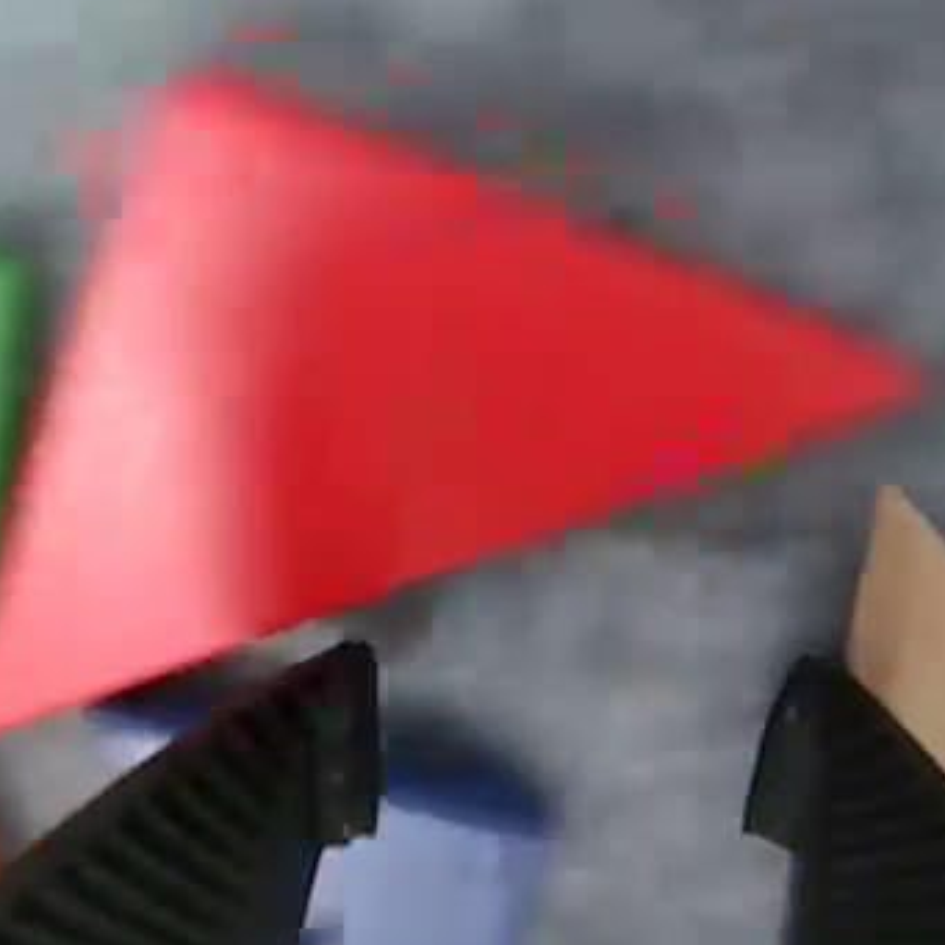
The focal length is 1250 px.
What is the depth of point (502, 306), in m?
0.107
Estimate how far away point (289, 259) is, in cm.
10.6
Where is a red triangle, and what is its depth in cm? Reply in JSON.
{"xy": [381, 430], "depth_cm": 11.0}
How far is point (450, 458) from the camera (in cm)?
11.1
